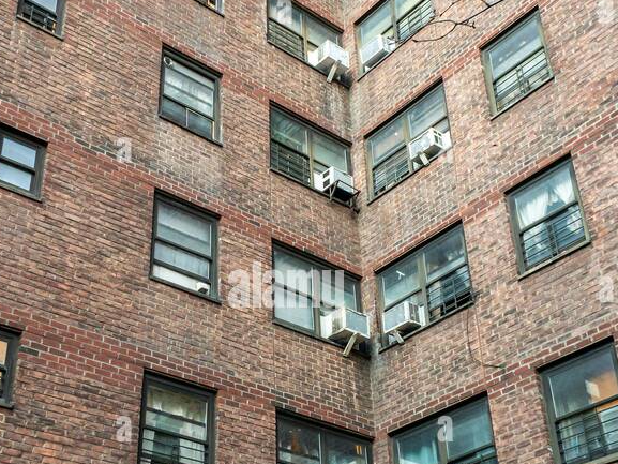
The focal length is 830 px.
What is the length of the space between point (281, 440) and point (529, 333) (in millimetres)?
4231

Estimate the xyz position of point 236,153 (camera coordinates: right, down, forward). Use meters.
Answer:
(-1.33, -1.38, 15.46)

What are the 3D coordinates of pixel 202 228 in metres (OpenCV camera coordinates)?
(-1.80, -0.03, 14.20)

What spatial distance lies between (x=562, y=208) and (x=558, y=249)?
665 millimetres

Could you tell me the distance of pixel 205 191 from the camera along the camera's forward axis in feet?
47.4

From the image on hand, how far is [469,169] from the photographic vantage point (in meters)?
15.1

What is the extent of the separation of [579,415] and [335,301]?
5385 millimetres

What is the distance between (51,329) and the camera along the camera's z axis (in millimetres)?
11158

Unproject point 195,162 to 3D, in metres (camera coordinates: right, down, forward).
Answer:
(-1.97, -1.17, 14.62)

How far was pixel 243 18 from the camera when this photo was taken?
690 inches

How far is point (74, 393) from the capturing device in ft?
35.9

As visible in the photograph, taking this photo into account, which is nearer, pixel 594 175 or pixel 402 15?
pixel 594 175

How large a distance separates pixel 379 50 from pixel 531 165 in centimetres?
585

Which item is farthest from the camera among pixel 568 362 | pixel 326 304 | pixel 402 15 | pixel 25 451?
pixel 402 15

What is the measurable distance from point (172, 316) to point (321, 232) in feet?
14.3

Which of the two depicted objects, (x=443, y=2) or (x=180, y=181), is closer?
(x=180, y=181)

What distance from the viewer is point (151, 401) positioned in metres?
11.8

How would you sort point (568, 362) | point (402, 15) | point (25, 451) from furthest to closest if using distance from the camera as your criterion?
point (402, 15), point (568, 362), point (25, 451)

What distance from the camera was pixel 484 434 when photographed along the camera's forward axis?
12.8m

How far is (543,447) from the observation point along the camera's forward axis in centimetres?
1179

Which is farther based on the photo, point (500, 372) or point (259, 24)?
point (259, 24)

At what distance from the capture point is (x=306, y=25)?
19.2m

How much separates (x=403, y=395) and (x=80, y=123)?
6.99 meters
